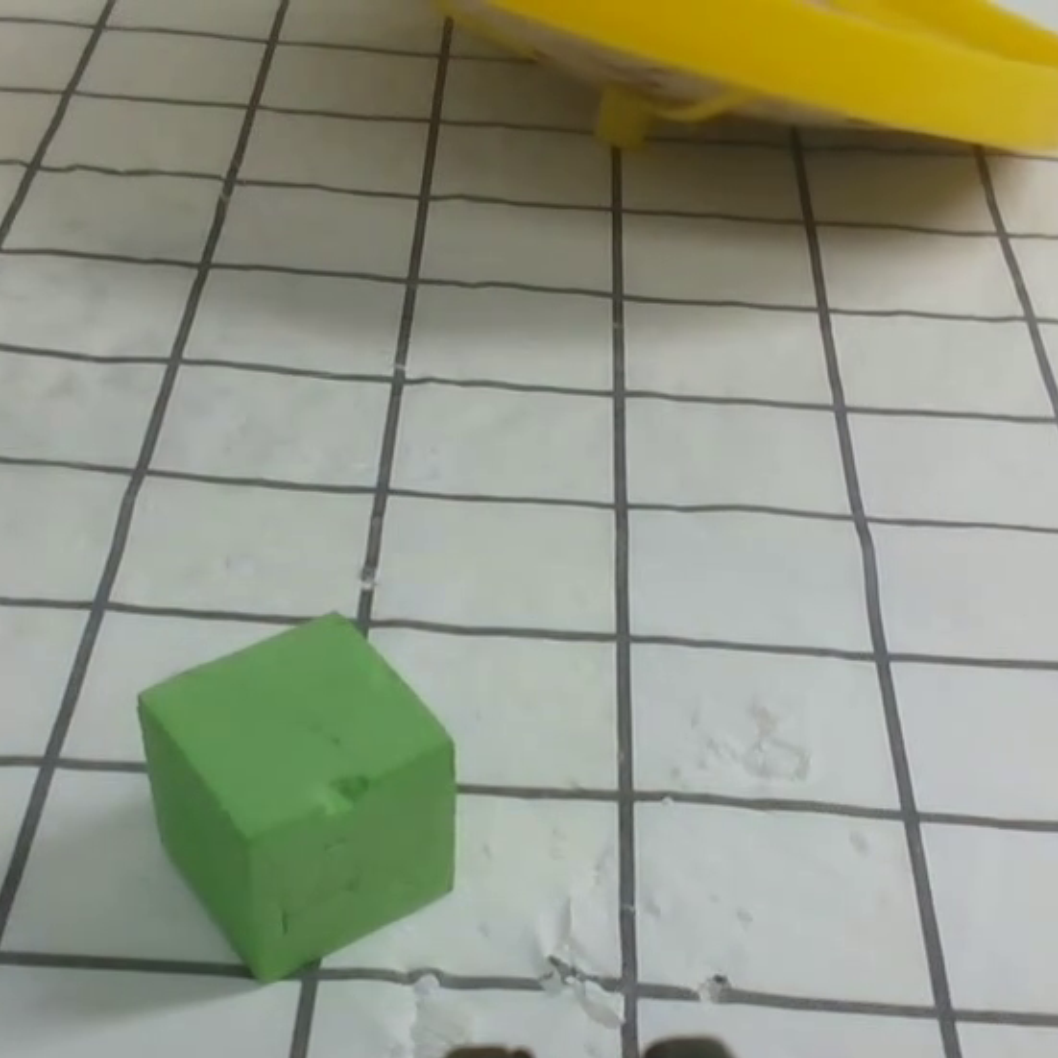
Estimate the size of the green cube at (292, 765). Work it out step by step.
True span ≈ 4.7 cm
Endpoints: (233, 653), (378, 929)
Apparent span = √((378 - 233)² + (929 - 653)²) = 312 px
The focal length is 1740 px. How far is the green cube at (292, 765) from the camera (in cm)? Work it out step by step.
Distance = focal length · true span / apparent span = 1740 · 4.7 / 312 = 26.2 cm
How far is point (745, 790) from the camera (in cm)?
29.6
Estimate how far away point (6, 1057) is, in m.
0.250
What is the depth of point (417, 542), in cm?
34.0
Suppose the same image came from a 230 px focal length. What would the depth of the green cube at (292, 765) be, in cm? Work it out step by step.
Distance = focal length · true span / apparent span = 230 · 4.7 / 312 = 3.5 cm
